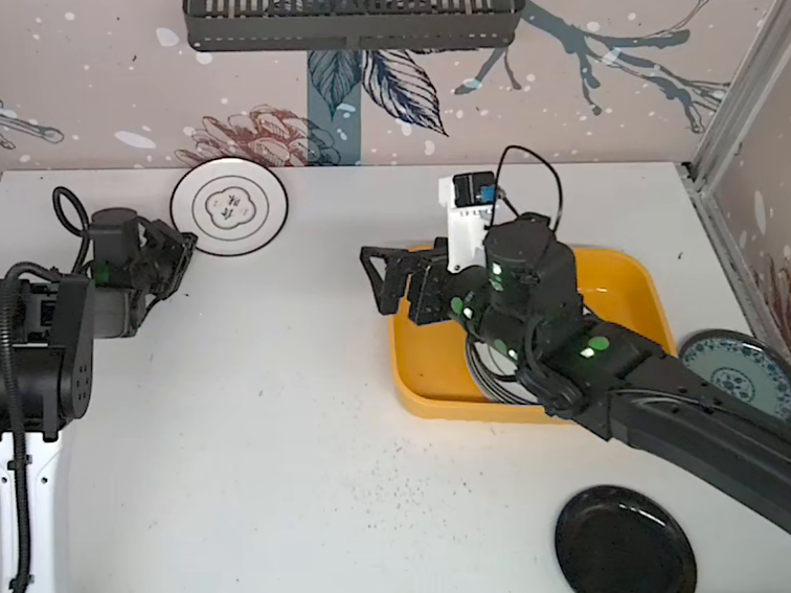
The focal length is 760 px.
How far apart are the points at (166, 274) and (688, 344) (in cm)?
70.0
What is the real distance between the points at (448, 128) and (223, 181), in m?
0.37
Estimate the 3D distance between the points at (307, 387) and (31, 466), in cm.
41.5
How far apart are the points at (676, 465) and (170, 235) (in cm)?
67.5
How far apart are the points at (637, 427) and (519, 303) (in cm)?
12.5
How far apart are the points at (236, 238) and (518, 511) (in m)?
0.54
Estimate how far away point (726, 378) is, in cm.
98.8
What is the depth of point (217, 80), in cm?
114.4
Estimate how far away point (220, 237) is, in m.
1.14
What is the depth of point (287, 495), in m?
0.89
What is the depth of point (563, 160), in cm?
125.7
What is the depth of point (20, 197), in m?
1.22
